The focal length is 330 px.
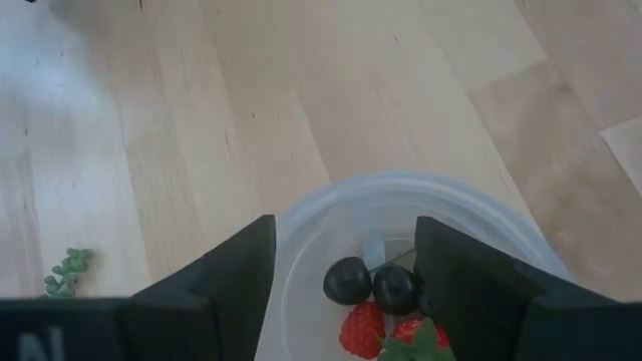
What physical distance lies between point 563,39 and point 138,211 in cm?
29.1

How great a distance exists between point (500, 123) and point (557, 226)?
6.0cm

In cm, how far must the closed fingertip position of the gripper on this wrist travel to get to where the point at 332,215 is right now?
7.9

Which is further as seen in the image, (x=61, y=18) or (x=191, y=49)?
(x=61, y=18)

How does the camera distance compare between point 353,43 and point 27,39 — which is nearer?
point 353,43

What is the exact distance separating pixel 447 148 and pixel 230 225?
0.143 metres

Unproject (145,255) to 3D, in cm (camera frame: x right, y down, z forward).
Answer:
(-12.3, 5.3, 22.6)

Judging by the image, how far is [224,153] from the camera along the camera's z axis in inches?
8.82

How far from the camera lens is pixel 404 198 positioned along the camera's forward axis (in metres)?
0.181

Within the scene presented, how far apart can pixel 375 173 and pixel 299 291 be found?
3.19 inches

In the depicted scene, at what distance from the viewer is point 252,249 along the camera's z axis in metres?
0.079

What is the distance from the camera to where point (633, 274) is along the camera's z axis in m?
0.151

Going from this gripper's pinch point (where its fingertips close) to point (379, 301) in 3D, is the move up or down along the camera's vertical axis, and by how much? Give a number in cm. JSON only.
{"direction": "down", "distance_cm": 4.3}

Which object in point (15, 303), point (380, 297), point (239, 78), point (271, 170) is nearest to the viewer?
point (15, 303)

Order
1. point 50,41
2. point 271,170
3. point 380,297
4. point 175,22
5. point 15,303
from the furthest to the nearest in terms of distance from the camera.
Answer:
point 50,41 → point 175,22 → point 271,170 → point 380,297 → point 15,303

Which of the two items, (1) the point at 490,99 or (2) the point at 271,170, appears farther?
(2) the point at 271,170

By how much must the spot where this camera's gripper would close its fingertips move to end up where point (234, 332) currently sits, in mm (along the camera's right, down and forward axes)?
(-29, 14, -41)

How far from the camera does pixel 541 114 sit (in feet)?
0.572

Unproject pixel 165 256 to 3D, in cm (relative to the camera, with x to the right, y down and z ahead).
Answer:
(-10.7, 5.3, 22.2)

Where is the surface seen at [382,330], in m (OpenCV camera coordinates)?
(0.031, 0.075, 0.160)

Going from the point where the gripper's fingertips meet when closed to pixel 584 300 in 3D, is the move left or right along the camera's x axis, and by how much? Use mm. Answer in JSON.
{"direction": "right", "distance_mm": 35}

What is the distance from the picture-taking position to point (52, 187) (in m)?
0.264

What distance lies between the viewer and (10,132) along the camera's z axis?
0.959ft

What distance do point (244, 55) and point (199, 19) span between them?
5.7cm

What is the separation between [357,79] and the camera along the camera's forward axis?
0.207m

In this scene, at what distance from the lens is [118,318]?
0.112 ft

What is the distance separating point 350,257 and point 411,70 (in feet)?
0.387
